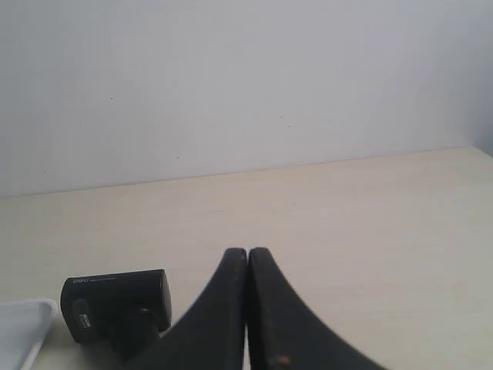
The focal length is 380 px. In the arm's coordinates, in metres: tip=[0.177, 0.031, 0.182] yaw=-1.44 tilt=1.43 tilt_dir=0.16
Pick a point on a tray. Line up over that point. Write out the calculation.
Tray: pixel (19, 332)
Where the gripper would land: below the picture
Gap right in the picture ≈ -0.265 m
Gap up in the picture ≈ 0.182 m
Picture right, in the arm's axes = (cos(yaw), sin(yaw)) = (cos(-1.44), sin(-1.44)) = (0.130, -0.991)
Picture up, in the arm's axes = (-sin(yaw), cos(yaw)) = (0.991, 0.130)
Move = gap right × picture right + gap up × picture up = -0.265 × (0.130, -0.991) + 0.182 × (0.991, 0.130) = (0.146, 0.286) m
New position = tip + move = (0.177, 0.031) + (0.146, 0.286) = (0.323, 0.317) m
Distance to move = √(0.146² + 0.286²) = 0.321 m
Lined up to begin with (within 0.02 m)? 0.321 ≥ 0.02, so no
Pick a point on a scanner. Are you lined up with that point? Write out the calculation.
Scanner: pixel (116, 304)
Where the gripper would land: below the picture
Gap right in the picture ≈ -0.138 m
Gap up in the picture ≈ 0.160 m
Picture right, in the arm's axes = (cos(yaw), sin(yaw)) = (cos(-1.44), sin(-1.44)) = (0.130, -0.991)
Picture up, in the arm's axes = (-sin(yaw), cos(yaw)) = (0.991, 0.130)
Move = gap right × picture right + gap up × picture up = -0.138 × (0.130, -0.991) + 0.160 × (0.991, 0.130) = (0.141, 0.158) m
New position = tip + move = (0.177, 0.031) + (0.141, 0.158) = (0.318, 0.189) m
Distance to move = √(0.141² + 0.158²) = 0.212 m
Lined up (within 0.02 m)? 0.212 ≥ 0.02, so no
